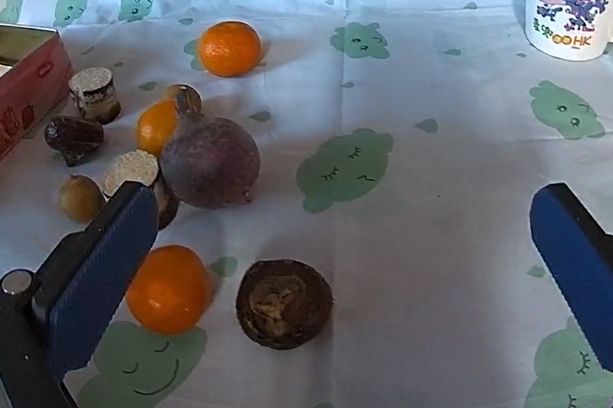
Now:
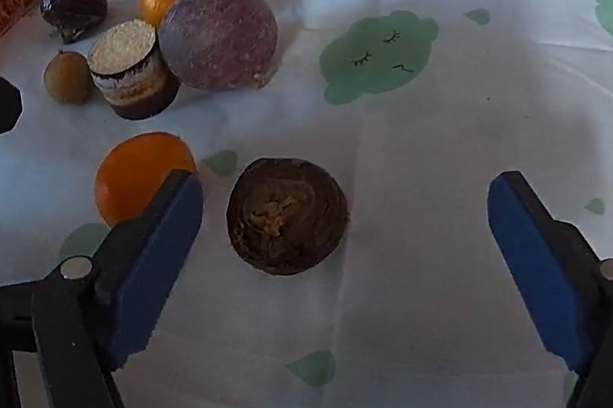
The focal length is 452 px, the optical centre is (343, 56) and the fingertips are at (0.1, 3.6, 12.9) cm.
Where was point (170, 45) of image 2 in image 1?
[173, 173]
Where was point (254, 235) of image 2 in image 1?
[261, 320]
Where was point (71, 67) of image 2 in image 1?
[84, 191]
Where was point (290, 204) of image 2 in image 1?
[286, 294]
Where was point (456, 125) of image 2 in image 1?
[413, 221]
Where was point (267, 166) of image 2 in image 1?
[265, 267]
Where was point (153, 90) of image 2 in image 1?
[160, 210]
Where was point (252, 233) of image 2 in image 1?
[259, 319]
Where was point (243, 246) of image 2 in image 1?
[253, 329]
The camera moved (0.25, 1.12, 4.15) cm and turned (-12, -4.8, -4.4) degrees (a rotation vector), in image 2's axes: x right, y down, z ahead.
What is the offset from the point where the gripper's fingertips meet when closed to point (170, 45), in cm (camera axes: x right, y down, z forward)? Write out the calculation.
In image 1: (173, 173)
Lens distortion: too large to triangulate
Estimated depth ≈ 16.6 cm
Right of the camera ≈ -6.7 cm
Down from the camera ≈ -0.5 cm
From the fingertips = (right, down, depth) − fingertips = (-6.7, -0.5, 16.6) − (0.1, 3.6, 12.9) = (-6.8, -4.1, 3.7) cm
Is that point where the fingertips would close? no
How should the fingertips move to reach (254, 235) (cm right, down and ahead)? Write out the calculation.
In image 1: (261, 320)
Lens distortion: too large to triangulate
Estimated depth ≈ 12.4 cm
Right of the camera ≈ -2.6 cm
Down from the camera ≈ 5.3 cm
From the fingertips = (right, down, depth) − fingertips = (-2.6, 5.3, 12.4) − (0.1, 3.6, 12.9) = (-2.7, 1.7, -0.5) cm
Is that point where the fingertips would close? maybe
